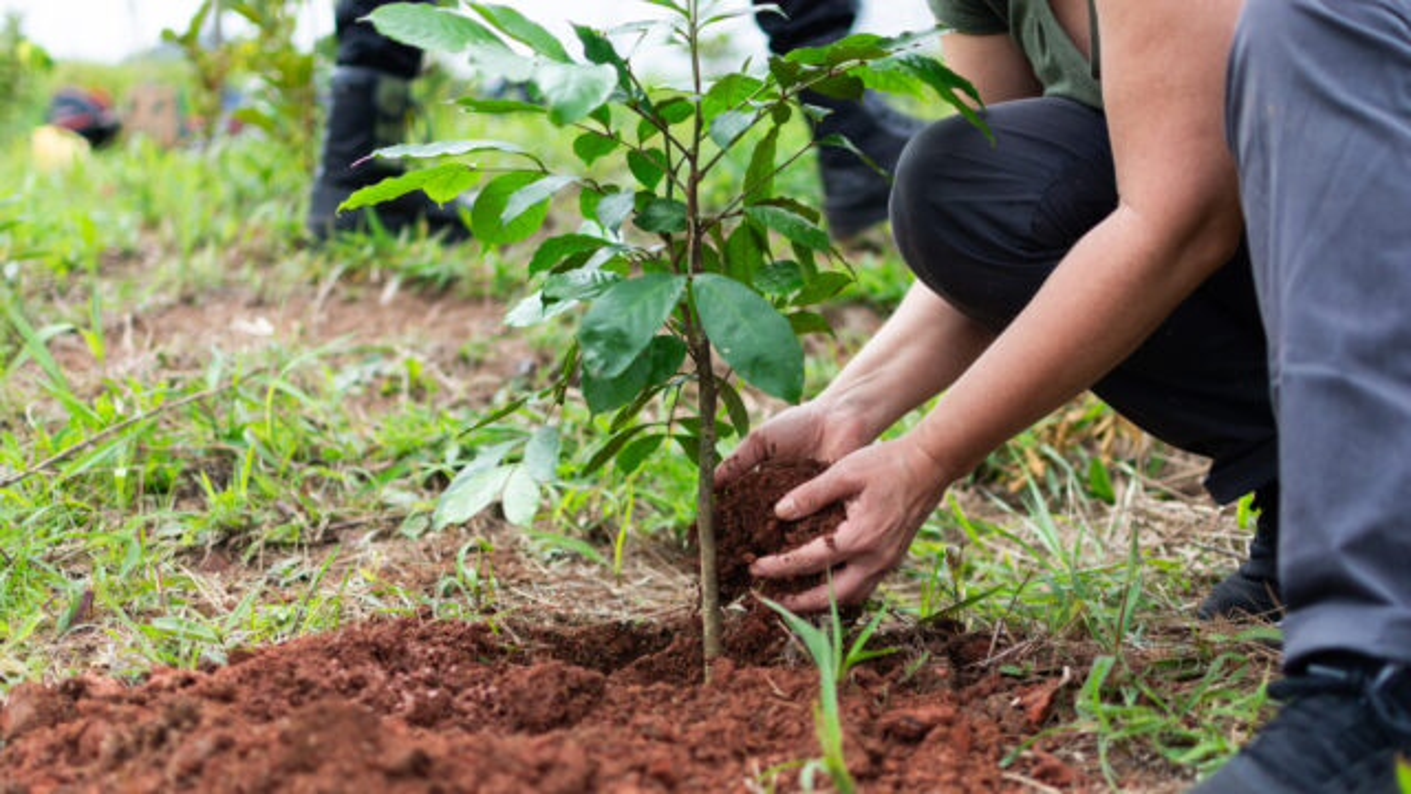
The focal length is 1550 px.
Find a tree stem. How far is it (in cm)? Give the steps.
Location: (708, 501)
Endpoints: (704, 338), (708, 678)
Span in the image = sqrt((708 - 704)^2 + (678 - 338)^2) = 340 px
Actual span: about 21.4 cm
Depth = focal length * actual span / span in the image = 1550 * 21.4 / 340 = 97.6 cm
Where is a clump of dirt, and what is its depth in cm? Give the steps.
Location: (766, 528)
Endpoints: (726, 601), (803, 462)
Span in the image = sqrt((803 - 726)^2 + (601 - 462)^2) = 159 px
Actual span: about 10.3 cm
Depth = focal length * actual span / span in the image = 1550 * 10.3 / 159 = 100.4 cm
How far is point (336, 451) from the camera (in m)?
1.34
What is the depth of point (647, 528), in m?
1.27
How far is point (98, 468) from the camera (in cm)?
124.0
